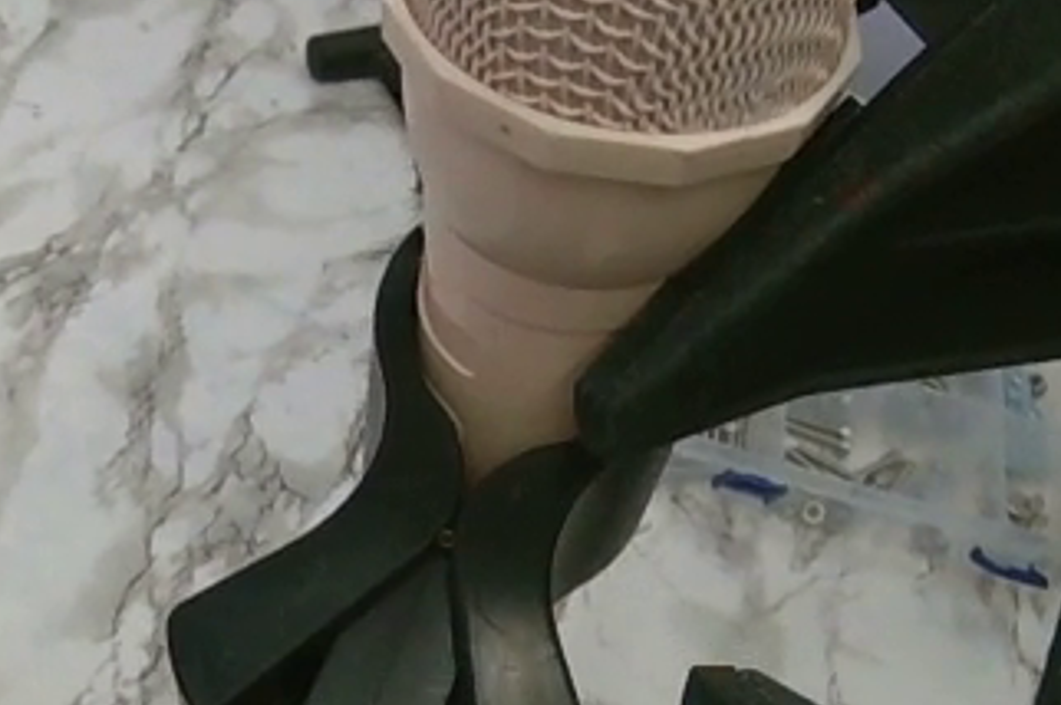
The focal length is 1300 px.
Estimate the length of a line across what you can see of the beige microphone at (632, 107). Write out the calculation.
True size ≈ 4.3 cm
Edges: (406, 107), (831, 107)
Size in the image = 831 − 406 = 425 px
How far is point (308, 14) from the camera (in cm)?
71.1
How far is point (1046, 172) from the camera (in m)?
0.141
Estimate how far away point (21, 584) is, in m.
0.506
